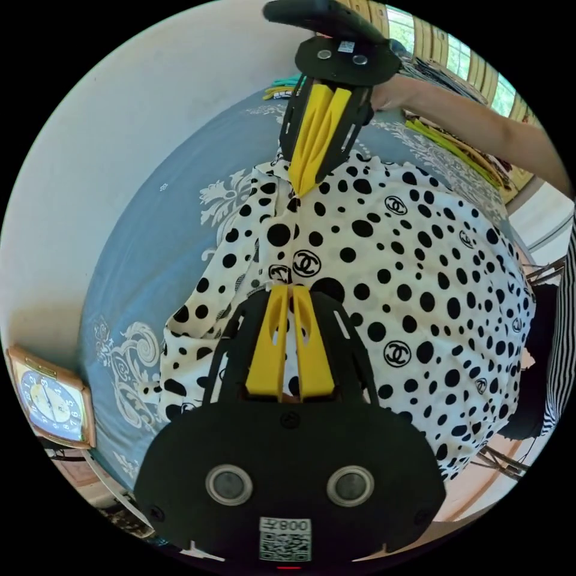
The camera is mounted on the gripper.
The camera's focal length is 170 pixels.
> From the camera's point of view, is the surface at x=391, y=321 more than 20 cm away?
No.
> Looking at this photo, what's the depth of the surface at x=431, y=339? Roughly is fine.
~14 cm.
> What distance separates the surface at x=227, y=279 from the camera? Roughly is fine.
~17 cm.
